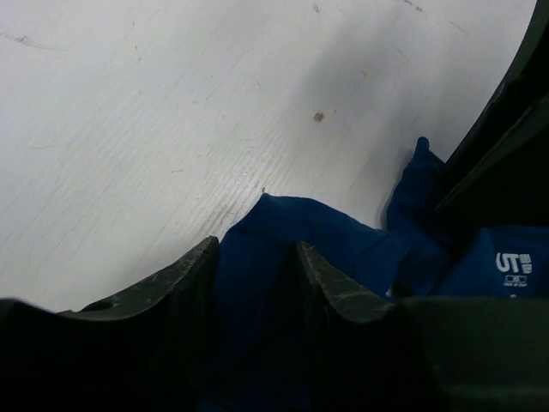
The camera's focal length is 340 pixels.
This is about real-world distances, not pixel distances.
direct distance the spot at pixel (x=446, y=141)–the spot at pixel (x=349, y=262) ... 4.7in
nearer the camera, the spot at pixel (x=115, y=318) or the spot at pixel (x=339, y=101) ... the spot at pixel (x=115, y=318)
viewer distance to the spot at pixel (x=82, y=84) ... 6.8in
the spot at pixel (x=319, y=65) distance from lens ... 8.0in
